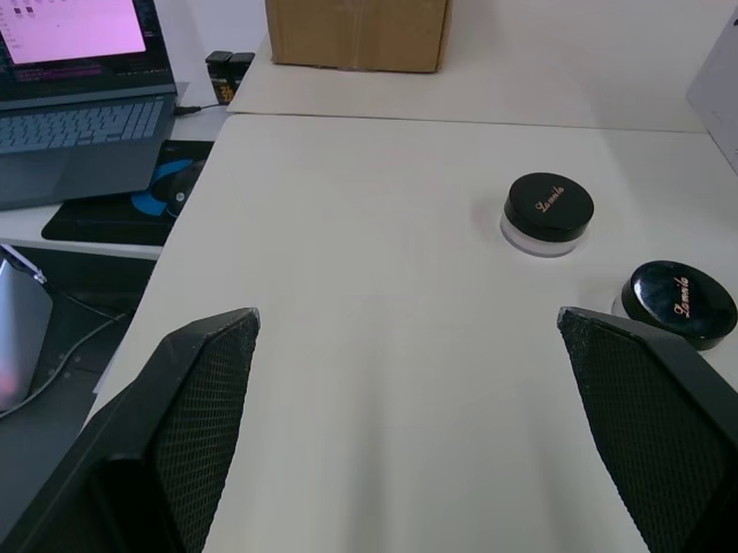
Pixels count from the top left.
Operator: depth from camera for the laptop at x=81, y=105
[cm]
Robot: 68.5 centimeters.
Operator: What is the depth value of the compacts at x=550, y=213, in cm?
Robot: 27.2 centimeters.
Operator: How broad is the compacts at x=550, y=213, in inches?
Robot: 2.0 inches.
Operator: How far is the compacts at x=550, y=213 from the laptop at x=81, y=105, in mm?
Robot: 717 millimeters.
